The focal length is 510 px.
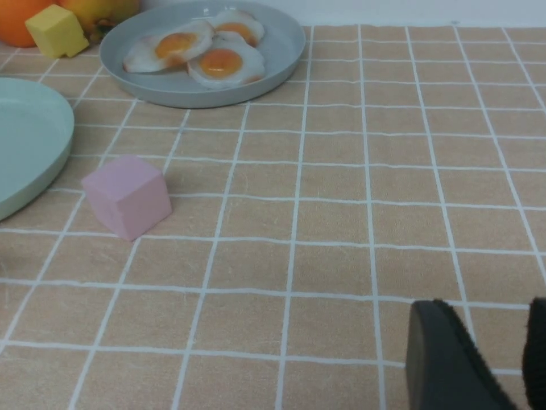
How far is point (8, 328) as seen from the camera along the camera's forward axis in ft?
0.910

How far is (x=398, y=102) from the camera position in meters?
0.430

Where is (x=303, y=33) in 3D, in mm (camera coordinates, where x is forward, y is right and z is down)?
(483, 28, -159)

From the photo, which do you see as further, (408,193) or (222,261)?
(408,193)

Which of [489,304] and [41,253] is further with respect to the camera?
[41,253]

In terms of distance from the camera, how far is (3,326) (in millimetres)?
279

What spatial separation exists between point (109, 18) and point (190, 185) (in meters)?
0.243

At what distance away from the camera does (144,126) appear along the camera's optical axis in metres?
0.417

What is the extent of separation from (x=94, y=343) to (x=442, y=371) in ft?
0.732

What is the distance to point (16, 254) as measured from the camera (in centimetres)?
31.8

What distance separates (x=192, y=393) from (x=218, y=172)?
6.60 inches

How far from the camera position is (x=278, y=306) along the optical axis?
28.0cm

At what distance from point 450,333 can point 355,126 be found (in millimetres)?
325

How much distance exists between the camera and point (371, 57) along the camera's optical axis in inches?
19.32

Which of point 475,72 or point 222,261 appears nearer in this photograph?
point 222,261

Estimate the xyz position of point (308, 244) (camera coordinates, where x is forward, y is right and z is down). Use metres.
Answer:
(0.314, 0.022, 0.024)

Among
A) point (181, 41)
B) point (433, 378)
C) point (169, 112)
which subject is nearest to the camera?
point (433, 378)

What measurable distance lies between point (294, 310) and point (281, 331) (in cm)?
1.5

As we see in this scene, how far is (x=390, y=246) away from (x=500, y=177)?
0.344 feet

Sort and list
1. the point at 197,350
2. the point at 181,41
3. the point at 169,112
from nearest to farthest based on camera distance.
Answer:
the point at 197,350, the point at 169,112, the point at 181,41

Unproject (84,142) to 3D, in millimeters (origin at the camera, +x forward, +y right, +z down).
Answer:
(403, -146, -48)

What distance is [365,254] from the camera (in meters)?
0.305

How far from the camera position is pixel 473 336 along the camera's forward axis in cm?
26.1
